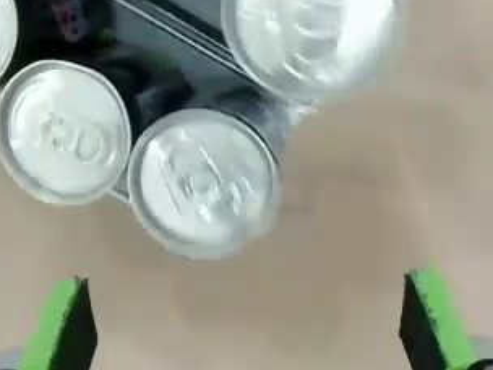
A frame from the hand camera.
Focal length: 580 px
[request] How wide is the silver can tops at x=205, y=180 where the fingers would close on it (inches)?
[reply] 2.1in
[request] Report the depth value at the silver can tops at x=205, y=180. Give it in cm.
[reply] 19.9cm
